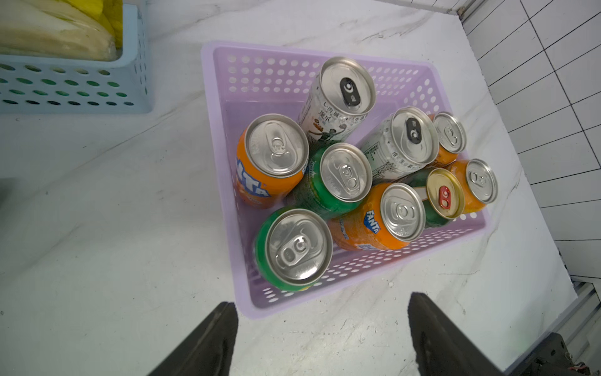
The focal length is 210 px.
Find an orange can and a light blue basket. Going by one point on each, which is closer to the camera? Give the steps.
Orange can: at (272, 152), depth ≈ 17.3 cm
Light blue basket: at (67, 94), depth ≈ 20.1 cm
Compare the depths: 17.3 < 20.1
Closer: orange can
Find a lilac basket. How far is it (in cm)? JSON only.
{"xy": [257, 79], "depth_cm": 26.6}
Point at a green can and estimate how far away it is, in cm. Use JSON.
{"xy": [332, 188], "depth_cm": 18.6}
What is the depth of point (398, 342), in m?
0.30
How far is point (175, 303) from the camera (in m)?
0.22
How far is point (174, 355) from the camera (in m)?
0.06
